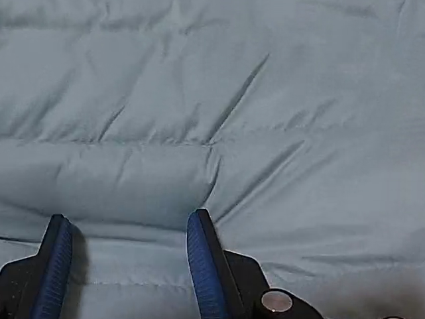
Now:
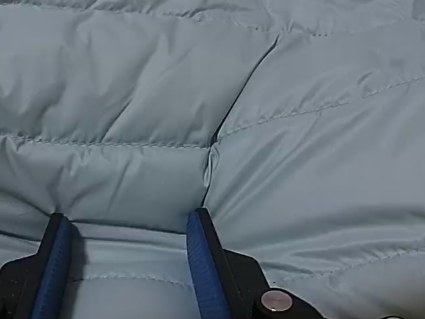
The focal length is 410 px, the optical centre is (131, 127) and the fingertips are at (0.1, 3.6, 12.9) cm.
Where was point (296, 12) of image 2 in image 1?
[289, 26]
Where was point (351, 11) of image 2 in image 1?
[343, 25]
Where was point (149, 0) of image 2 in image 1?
[146, 19]
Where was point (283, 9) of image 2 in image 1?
[277, 23]
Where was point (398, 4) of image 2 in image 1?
[388, 20]
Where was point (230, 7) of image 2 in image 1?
[225, 23]
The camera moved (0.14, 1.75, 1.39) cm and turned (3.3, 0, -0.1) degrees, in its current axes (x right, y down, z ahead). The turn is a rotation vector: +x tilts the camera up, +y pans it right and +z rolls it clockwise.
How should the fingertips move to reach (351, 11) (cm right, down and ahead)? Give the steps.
In image 1: (343, 25)
Lens distortion: too large to triangulate
Depth ≈ 14.0 cm
Right of the camera ≈ 8.7 cm
Down from the camera ≈ -4.6 cm
From the fingertips = (right, down, depth) - fingertips = (8.7, -4.6, 14.0) - (0.1, 3.6, 12.9) = (8.6, -8.2, 1.1) cm
Between the fingers? no
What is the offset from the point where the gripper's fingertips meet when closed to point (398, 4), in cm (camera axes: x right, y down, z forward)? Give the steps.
In image 1: (388, 20)
Lens distortion: too large to triangulate
Depth ≈ 14.3 cm
Right of the camera ≈ 11.5 cm
Down from the camera ≈ -5.3 cm
From the fingertips = (right, down, depth) - fingertips = (11.5, -5.3, 14.3) - (0.1, 3.6, 12.9) = (11.4, -8.9, 1.4) cm
Between the fingers? no
